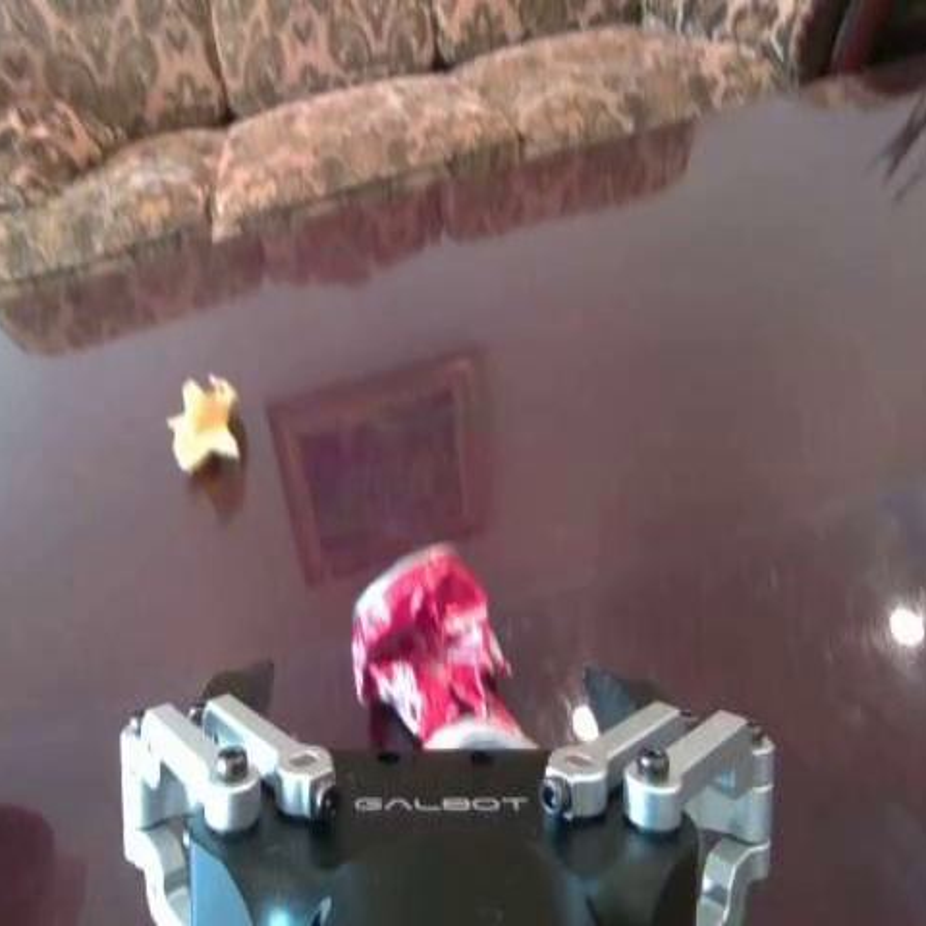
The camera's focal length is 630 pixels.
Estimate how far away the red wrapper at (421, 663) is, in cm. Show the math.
Actual size: about 6.6 cm
Endpoints: (355, 683), (499, 640)
Size in pixels = sqrt((499 - 355)^2 + (683 - 640)^2) = 150 px
Distance = focal length * actual size / size in pixels = 630 * 6.6 / 150 = 27.7 cm
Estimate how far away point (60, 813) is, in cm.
28.3
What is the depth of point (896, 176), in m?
0.599
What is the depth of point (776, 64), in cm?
116.8
